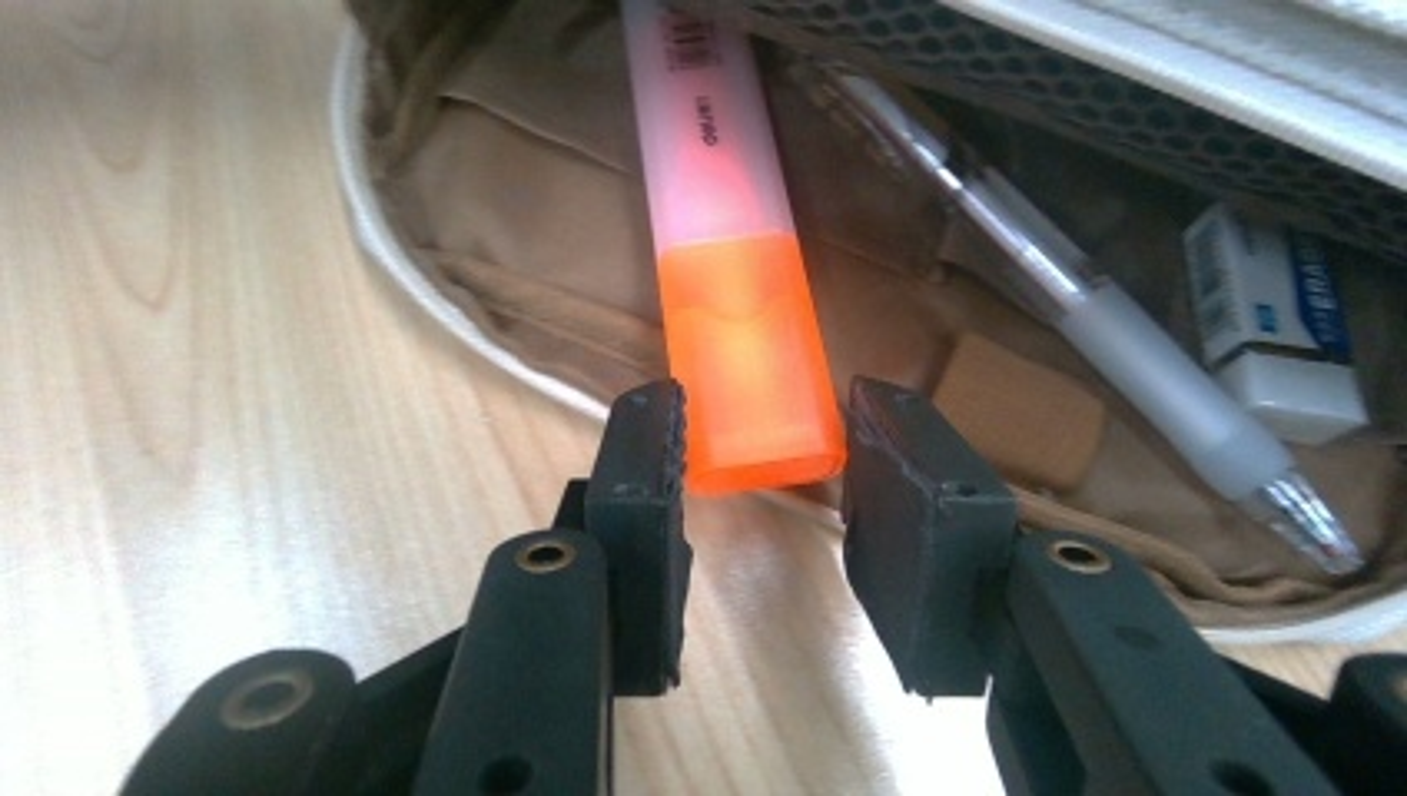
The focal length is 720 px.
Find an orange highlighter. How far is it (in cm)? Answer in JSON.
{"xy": [715, 250], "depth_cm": 10.2}
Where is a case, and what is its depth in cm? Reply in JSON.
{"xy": [532, 233], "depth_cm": 13.8}
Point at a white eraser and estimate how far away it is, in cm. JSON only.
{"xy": [1279, 316], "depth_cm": 11.7}
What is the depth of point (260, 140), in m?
0.162
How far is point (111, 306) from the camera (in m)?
0.145
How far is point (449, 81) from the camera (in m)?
0.148
